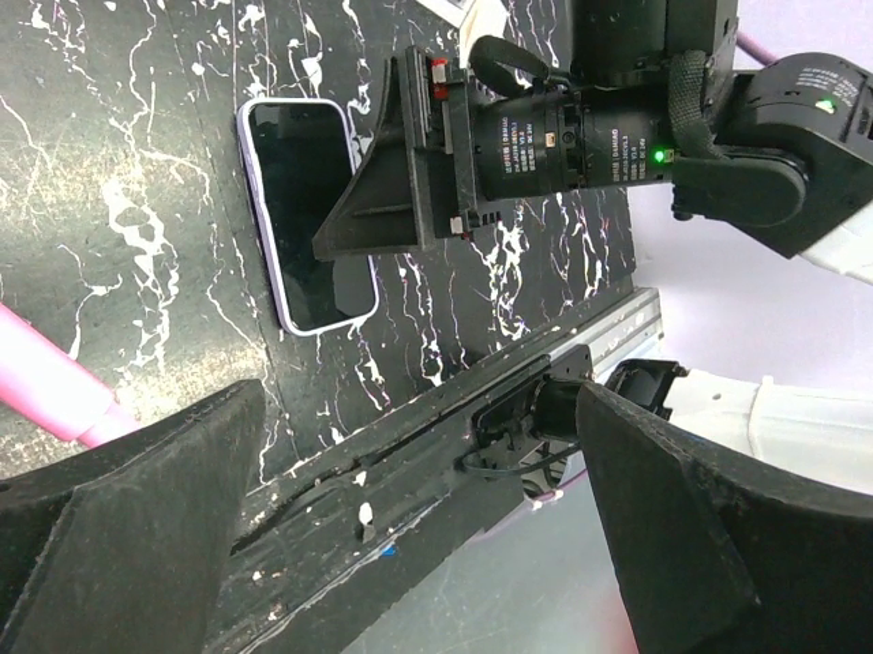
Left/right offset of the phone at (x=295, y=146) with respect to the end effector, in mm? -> 85 mm left
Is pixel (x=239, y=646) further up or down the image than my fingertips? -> down
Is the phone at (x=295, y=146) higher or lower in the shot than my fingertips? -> higher
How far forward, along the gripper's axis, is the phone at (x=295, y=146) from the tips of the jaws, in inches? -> 9.3 in
